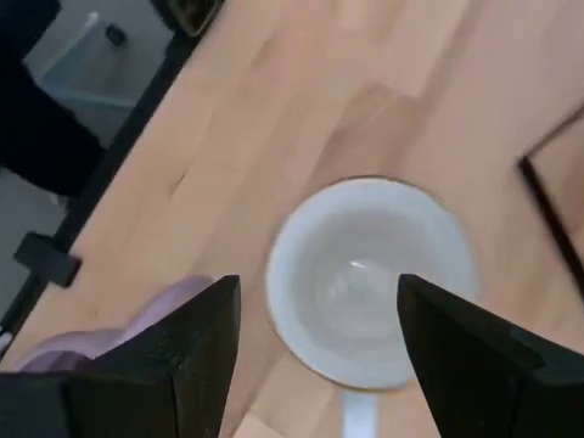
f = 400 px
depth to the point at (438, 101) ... 30.7 centimeters
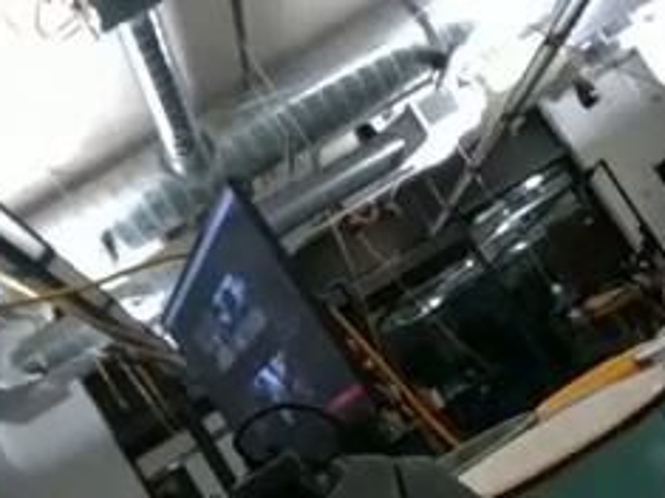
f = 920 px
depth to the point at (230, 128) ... 460.3 centimeters
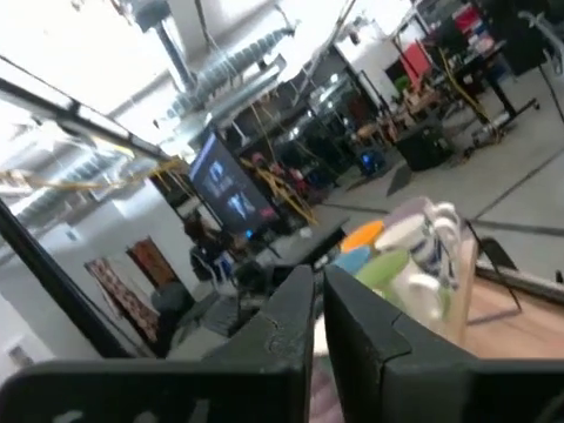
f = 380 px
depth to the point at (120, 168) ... 459.4 centimeters
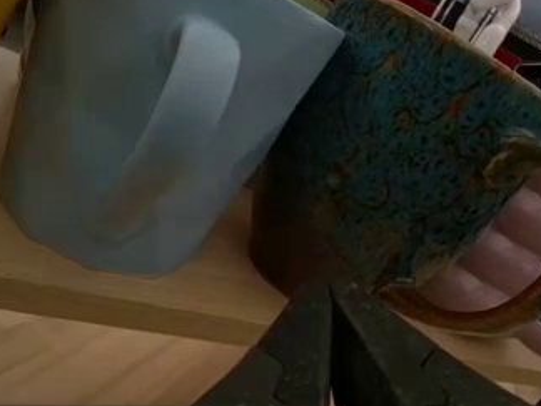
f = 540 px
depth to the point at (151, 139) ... 11.5 centimeters
